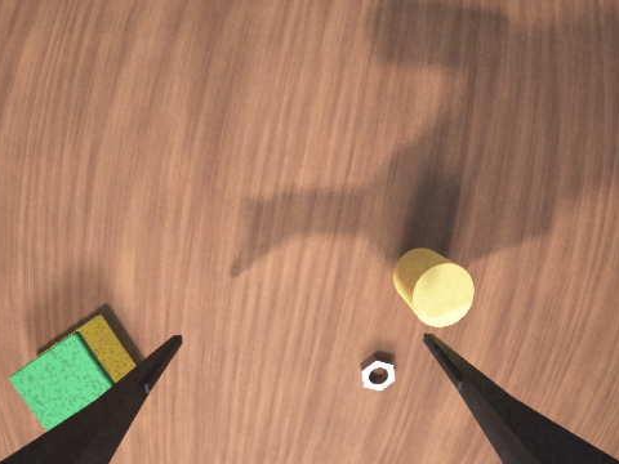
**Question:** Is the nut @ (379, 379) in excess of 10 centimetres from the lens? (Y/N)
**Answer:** Y

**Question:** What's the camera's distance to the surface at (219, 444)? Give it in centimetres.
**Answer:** 23.2 centimetres

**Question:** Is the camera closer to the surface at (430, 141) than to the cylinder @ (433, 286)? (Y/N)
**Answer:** N

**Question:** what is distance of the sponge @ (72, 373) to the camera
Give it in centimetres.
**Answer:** 18.6 centimetres

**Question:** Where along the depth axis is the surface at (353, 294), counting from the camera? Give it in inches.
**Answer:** 8.5 inches

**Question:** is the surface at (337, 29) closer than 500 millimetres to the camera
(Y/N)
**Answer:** Y

